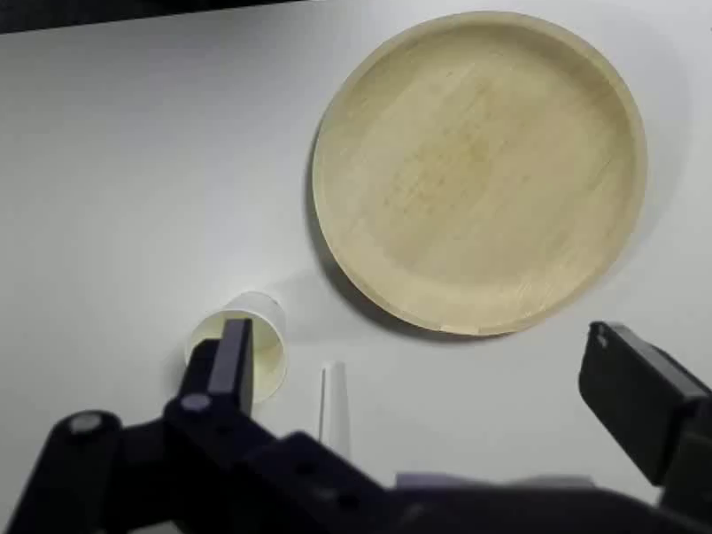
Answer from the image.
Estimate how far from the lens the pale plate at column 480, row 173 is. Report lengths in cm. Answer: 50.0 centimetres
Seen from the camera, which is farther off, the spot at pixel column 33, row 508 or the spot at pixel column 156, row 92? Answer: the spot at pixel column 156, row 92
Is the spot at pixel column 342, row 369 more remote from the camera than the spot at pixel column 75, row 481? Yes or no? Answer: yes
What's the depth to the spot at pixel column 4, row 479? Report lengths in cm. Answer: 56.7 centimetres
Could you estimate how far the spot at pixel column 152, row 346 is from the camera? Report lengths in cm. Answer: 53.4 centimetres
